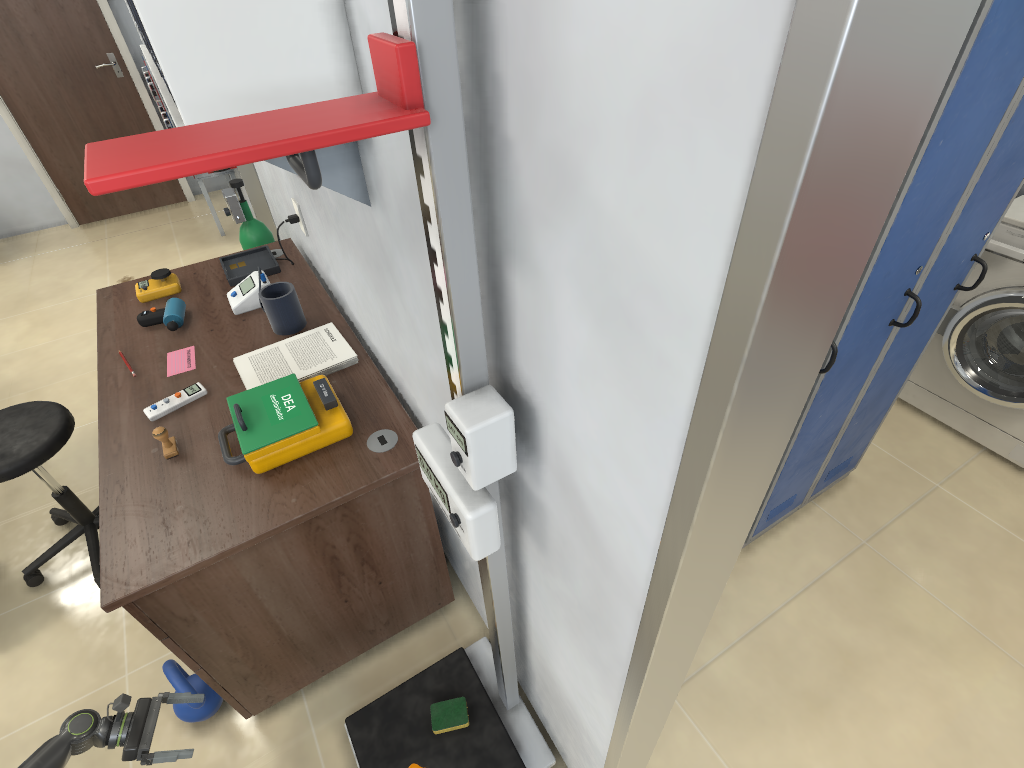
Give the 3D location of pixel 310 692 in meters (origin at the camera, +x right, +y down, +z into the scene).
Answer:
(-0.590, 0.903, 1.564)

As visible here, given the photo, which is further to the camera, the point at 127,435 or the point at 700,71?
the point at 127,435

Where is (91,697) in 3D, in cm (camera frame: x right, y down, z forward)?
(-124.3, 92.6, 158.0)

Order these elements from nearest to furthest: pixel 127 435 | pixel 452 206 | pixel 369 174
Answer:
pixel 452 206 → pixel 369 174 → pixel 127 435

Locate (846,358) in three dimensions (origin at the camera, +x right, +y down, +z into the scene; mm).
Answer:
(838, -64, 1340)

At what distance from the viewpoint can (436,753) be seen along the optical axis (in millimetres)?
1368

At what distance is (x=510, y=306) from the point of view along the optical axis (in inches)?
25.07

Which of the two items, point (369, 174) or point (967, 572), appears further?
point (967, 572)

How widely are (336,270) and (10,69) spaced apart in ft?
12.41

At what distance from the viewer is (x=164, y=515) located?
116.9 cm

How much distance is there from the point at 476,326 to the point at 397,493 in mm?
766

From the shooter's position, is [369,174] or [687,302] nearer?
[687,302]

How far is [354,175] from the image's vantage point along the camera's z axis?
961 mm

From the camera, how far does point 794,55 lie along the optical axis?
0.25 metres

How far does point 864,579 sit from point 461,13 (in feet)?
6.55

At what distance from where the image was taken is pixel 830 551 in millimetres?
1829

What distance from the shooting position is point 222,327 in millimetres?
1714

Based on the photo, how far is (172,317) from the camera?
169.0 cm

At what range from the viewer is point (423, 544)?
146.5 centimetres

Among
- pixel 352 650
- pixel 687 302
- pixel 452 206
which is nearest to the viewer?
pixel 687 302

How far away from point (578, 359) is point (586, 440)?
0.10 m

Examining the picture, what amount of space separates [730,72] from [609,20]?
0.341ft

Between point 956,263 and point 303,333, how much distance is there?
180.1 centimetres
